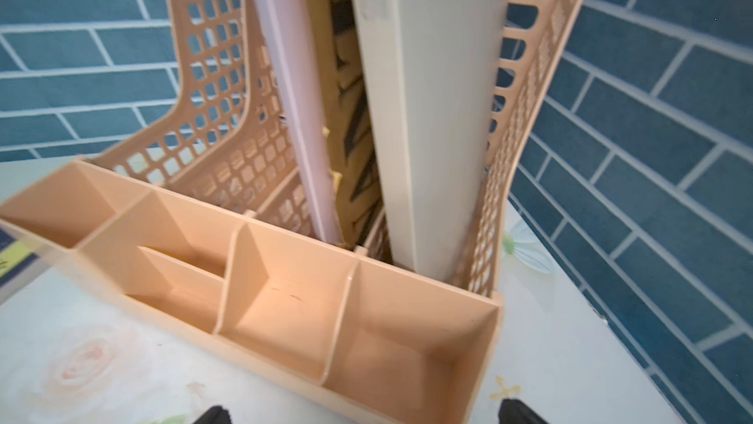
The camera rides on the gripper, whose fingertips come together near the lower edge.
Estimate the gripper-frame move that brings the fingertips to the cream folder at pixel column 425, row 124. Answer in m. In the gripper's own frame, the offset from the fingertips to the cream folder at pixel column 425, row 124 is 0.031 metres to the right, 0.079 metres up and 0.081 metres forward.
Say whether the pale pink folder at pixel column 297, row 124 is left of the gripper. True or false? true
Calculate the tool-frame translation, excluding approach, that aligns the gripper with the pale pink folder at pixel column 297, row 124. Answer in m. The gripper should go 0.029 metres to the left and 0.079 metres up.
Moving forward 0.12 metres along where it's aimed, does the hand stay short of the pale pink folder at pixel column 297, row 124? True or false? false
